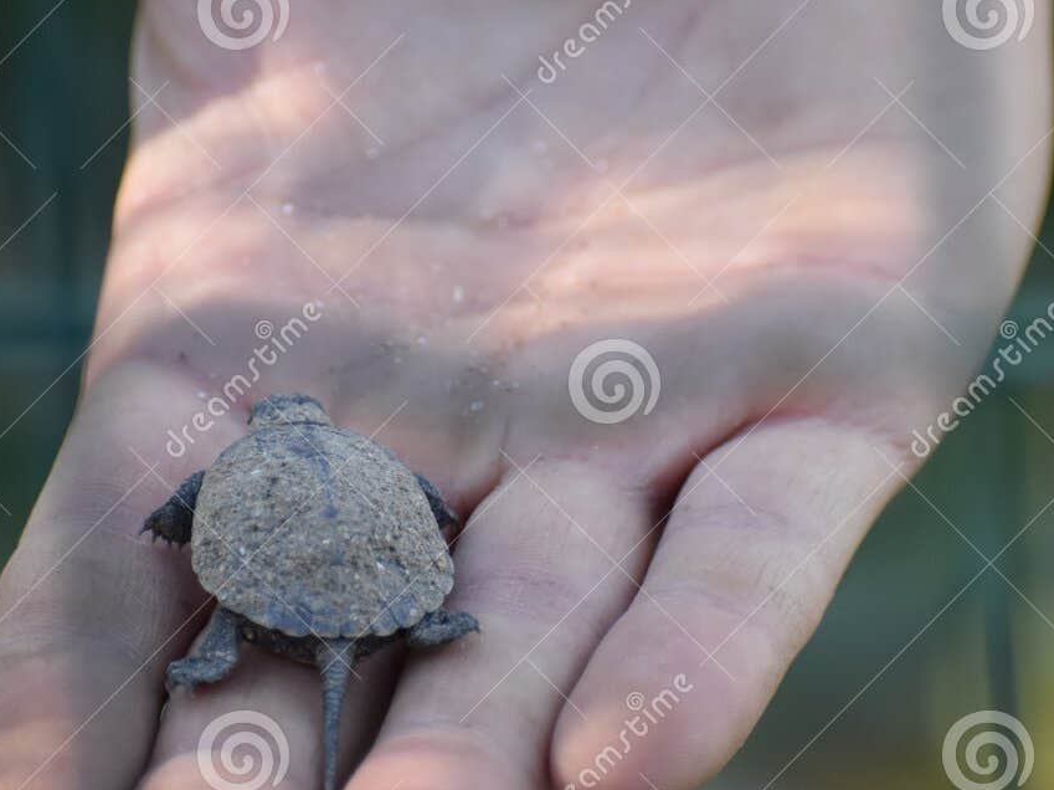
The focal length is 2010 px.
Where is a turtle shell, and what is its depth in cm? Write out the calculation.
Location: (319, 534)
Opposite edges: (200, 493), (452, 583)
Span in the image = √((452 - 200)² + (583 - 493)²) = 268 px
Real span ≈ 2.7 cm
Distance from the camera = focal length · real span / span in the image = 2010 · 2.7 / 268 = 20.2 cm
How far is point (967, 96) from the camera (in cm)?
22.7
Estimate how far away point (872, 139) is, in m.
0.23
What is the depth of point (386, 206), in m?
0.24
